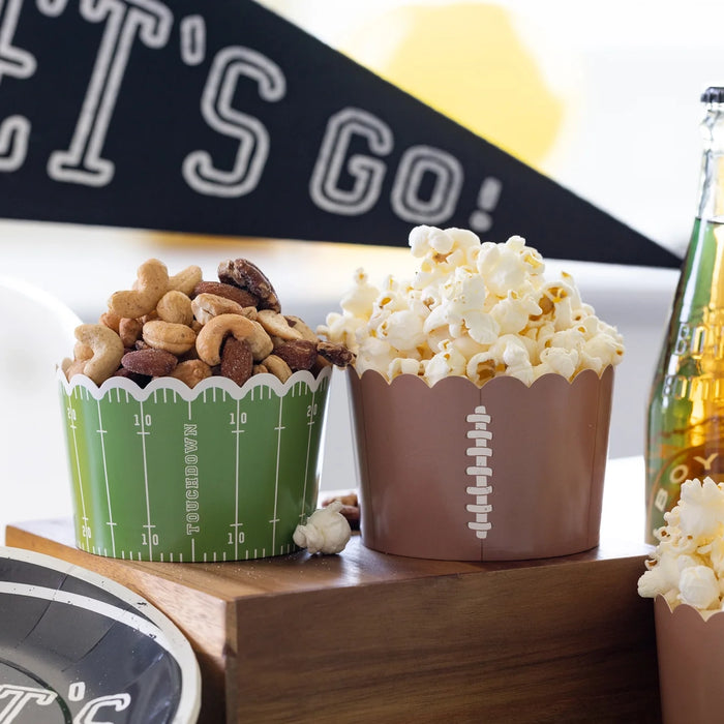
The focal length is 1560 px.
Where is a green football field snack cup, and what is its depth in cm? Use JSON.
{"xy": [192, 465], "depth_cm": 50.7}
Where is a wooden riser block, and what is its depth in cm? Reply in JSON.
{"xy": [399, 633], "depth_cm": 48.0}
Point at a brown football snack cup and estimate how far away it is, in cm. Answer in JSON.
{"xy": [480, 464], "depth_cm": 50.8}
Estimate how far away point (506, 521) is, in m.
0.512
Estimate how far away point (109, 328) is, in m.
0.514
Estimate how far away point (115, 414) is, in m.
0.509
